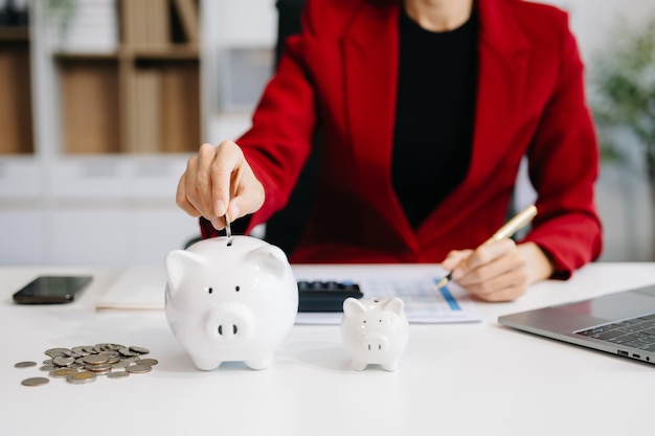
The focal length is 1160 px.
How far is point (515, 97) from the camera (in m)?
1.535
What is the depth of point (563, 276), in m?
1.333
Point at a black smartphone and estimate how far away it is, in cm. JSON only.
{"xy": [51, 290], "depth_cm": 124.1}
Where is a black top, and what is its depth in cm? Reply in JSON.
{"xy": [433, 114], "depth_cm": 162.3}
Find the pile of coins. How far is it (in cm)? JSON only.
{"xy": [91, 363], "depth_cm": 99.5}
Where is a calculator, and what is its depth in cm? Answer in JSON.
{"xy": [325, 295], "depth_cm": 117.0}
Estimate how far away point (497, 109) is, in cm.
154.1
